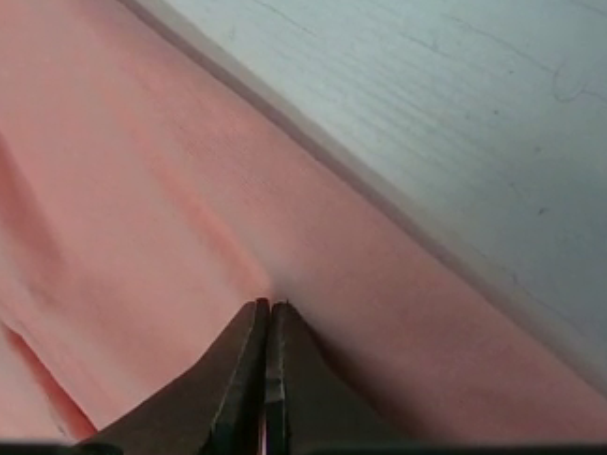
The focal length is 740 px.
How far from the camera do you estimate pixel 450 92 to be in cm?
11.3

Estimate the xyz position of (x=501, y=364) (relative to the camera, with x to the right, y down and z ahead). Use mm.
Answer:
(31, 21, 114)

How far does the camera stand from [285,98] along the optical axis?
137mm

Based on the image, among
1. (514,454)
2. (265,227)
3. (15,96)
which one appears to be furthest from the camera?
(15,96)

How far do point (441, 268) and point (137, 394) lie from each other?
9.8cm

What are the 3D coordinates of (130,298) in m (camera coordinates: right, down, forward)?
(-0.043, 0.018, 0.180)

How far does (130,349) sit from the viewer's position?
0.599 ft

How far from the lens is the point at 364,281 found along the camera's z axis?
12.9 centimetres

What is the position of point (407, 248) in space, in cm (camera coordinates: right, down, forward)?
(1.7, 0.3, 12.2)

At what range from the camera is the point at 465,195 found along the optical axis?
114mm

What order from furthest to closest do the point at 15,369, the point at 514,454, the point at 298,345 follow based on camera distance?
the point at 15,369 > the point at 298,345 > the point at 514,454

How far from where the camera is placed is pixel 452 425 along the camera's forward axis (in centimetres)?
12.2

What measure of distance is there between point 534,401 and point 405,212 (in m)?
0.04

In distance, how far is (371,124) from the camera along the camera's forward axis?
12.5cm

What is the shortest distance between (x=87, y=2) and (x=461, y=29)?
0.316 feet

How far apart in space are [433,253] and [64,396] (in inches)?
5.42

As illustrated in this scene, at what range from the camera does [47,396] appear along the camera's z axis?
21.6 cm

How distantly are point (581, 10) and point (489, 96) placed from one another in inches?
0.69

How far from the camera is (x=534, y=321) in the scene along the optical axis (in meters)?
0.11

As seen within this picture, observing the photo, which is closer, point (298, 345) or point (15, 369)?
point (298, 345)

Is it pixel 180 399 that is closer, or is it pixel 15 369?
pixel 180 399

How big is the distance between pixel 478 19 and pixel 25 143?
5.49 inches

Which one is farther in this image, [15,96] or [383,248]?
[15,96]
